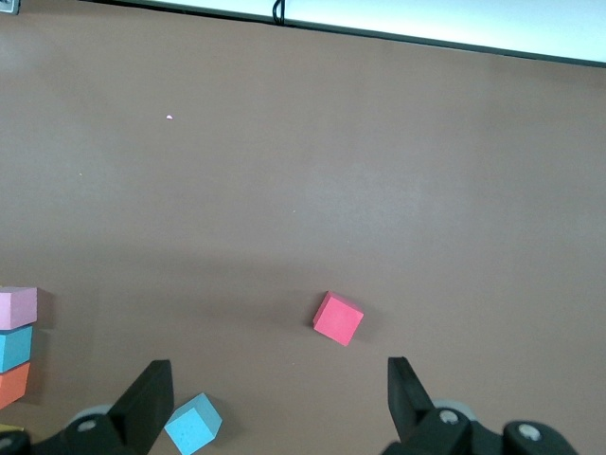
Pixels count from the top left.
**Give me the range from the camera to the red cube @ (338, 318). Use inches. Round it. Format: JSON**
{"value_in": 23}

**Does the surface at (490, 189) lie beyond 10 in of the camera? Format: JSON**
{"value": true}

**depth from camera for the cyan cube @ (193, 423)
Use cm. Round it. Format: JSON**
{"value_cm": 58}

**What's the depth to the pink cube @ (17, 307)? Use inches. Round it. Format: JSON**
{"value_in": 24}

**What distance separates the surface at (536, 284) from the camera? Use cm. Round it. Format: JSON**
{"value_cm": 63}

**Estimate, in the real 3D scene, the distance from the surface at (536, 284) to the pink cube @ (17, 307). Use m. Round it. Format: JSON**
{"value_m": 0.88}

